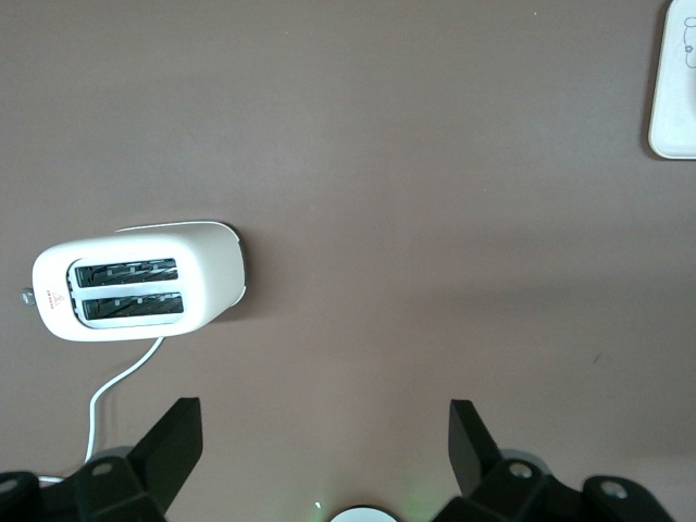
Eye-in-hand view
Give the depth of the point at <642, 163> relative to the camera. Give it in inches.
23.6

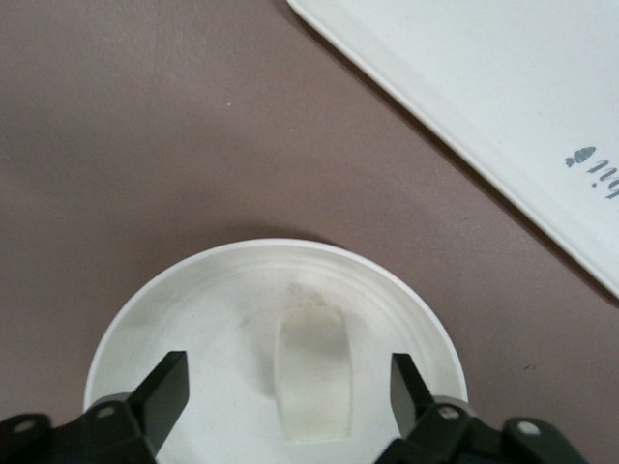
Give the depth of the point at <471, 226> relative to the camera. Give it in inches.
8.0

